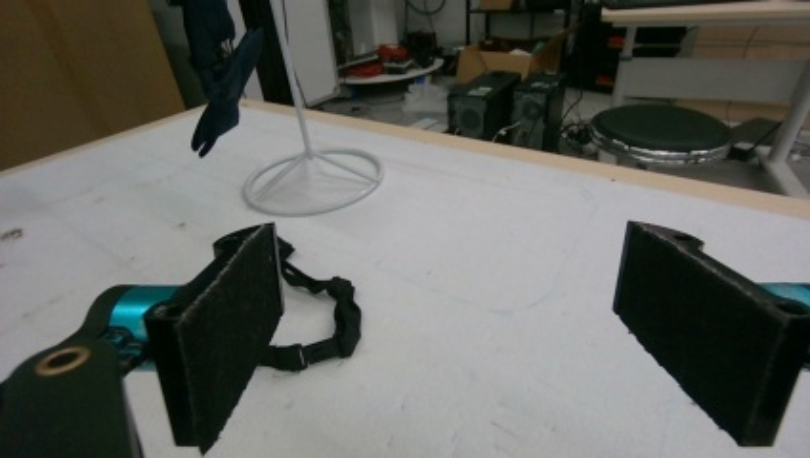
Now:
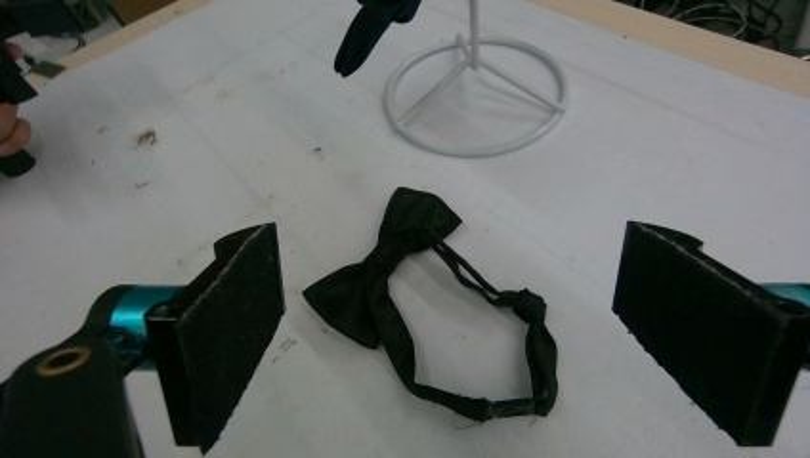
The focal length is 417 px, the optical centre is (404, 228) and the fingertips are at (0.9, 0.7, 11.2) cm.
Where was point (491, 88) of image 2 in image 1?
[328, 176]
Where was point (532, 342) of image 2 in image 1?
[338, 307]
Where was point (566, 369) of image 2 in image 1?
[370, 326]
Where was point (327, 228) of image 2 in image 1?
[182, 271]
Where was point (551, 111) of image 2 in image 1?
[370, 183]
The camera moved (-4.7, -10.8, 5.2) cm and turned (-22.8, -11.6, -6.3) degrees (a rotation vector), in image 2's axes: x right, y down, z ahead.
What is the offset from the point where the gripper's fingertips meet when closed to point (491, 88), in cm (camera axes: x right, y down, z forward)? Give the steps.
Match in image 1: (328, 176)
Lens distortion: small
Without the rotation = (328, 176) rotated by (22.8, 11.6, 6.3) degrees = (426, -14)
Disparity in y = -14 - 88 = -102 px
Pixels from centre = -14 - 228 = -242 px
Depth = (focal length · move down - pixels from centre · move ahead) / disparity = (417 · (-10.8) - (-242) · 5.2) / (-102) = (-4503.6 - (-1258.4)) / (-102) = -3245.2 / (-102) = 31.8 cm
Right of the camera = (x - centre x) · depth / focal length = (491 - 404) · 31.8 / 417 = 6.6 cm
Down from the camera = (y - centre y) · depth / focal length = (88 - 228) · 31.8 / 417 = -10.7 cm
Offset = (right, down, depth) - fingertips = (6.6, -10.7, 31.8) - (0.9, 0.7, 11.2) = (5.7, -11.4, 20.6) cm
Would the fingertips close on that exact spot? no
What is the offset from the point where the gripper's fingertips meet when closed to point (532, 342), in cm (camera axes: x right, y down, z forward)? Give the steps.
Match in image 1: (338, 307)
Lens distortion: small
Without the rotation = (338, 307) rotated by (22.8, 11.6, 6.3) degrees = (425, 136)
Disparity in y = 136 - 342 = -206 px
Pixels from centre = 136 - 228 = -92 px
Depth = (focal length · move down - pixels from centre · move ahead) / disparity = (417 · (-10.8) - (-92) · 5.2) / (-206) = (-4503.6 - (-478.4)) / (-206) = -4025.2 / (-206) = 19.5 cm
Right of the camera = (x - centre x) · depth / focal length = (532 - 404) · 19.5 / 417 = 6.0 cm
Down from the camera = (y - centre y) · depth / focal length = (342 - 228) · 19.5 / 417 = 5.3 cm
Offset = (right, down, depth) - fingertips = (6.0, 5.3, 19.5) - (0.9, 0.7, 11.2) = (5.1, 4.6, 8.3) cm
Would the fingertips close on that exact spot? no
